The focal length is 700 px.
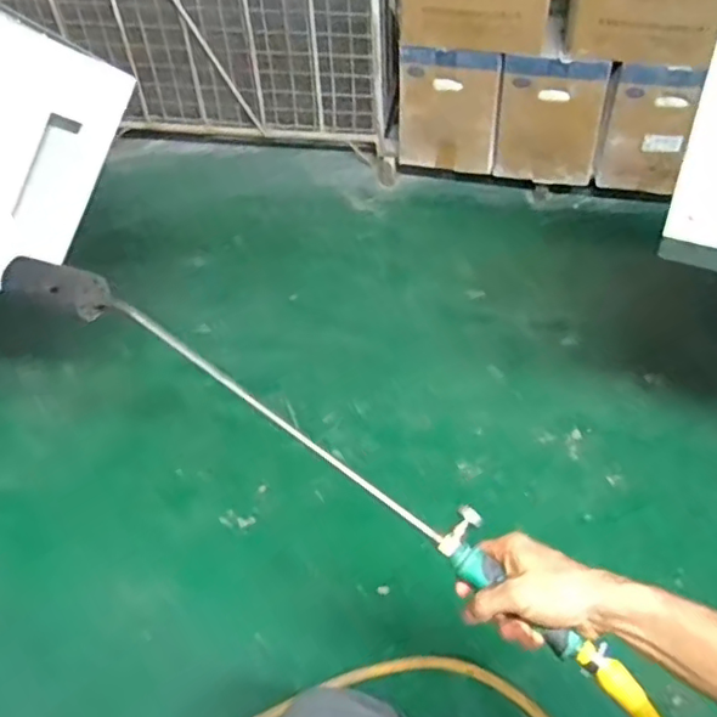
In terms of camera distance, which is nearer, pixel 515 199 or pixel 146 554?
pixel 146 554

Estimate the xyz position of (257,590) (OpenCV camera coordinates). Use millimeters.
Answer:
(-178, 411, 1314)

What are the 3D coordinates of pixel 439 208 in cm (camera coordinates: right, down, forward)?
(25.2, -46.7, 213.0)

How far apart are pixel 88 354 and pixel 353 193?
37.44 inches

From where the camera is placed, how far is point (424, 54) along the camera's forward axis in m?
1.818

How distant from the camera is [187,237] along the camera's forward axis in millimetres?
2177

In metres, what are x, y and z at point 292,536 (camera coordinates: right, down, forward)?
(-0.119, 0.326, 1.344)

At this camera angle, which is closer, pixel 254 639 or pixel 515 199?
pixel 254 639

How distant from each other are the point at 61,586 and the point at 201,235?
1.109 meters

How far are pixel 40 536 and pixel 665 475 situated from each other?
1244 mm

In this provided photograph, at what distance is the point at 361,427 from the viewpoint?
1541 millimetres

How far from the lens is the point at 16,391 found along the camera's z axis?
62.61 inches

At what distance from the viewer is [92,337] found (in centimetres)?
175.7

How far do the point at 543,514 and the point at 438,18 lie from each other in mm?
1231

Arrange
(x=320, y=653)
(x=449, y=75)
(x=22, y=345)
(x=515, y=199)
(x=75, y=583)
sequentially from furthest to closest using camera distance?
(x=515, y=199) → (x=449, y=75) → (x=22, y=345) → (x=75, y=583) → (x=320, y=653)

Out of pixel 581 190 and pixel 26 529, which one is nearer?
pixel 26 529

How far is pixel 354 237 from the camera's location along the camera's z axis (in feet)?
6.908

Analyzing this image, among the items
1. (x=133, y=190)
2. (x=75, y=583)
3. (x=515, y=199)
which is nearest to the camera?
(x=75, y=583)

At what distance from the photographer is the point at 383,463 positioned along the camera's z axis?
147.1 cm

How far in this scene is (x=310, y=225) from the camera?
2129 mm

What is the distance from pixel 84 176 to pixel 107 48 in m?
1.404

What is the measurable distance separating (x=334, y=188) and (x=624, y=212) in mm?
945

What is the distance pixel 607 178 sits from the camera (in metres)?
1.912
